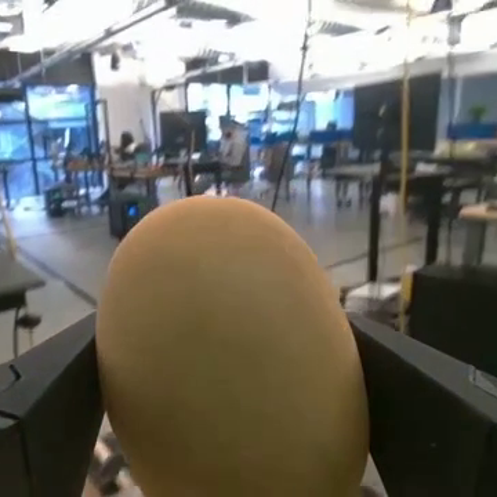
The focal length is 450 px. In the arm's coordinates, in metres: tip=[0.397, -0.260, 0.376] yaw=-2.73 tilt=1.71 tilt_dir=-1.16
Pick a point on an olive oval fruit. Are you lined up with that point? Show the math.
Olive oval fruit: pixel (231, 345)
Going straight down, the gripper lands at: (235, 327)
Offset right in the image ≈ -0.003 m
Offset up in the image ≈ -0.028 m
Image right, in the arm's axes = (cos(yaw), sin(yaw)) = (cos(-2.73), sin(-2.73)) = (-0.916, -0.400)
Image up, in the arm's axes = (-sin(yaw), cos(yaw)) = (0.400, -0.916)
Move = offset right · image right + offset up · image up = -0.003 · (-0.916, -0.400) + (-0.028) · (0.400, -0.916) = (-0.008, 0.027) m
Goal = tip + move = (0.397, -0.260) + (-0.008, 0.027) = (0.389, -0.233) m
Distance to move = √((-0.008)² + 0.027²) = 0.028 m
Lined up (within 0.02 m)? 0.028 ≥ 0.02, so no
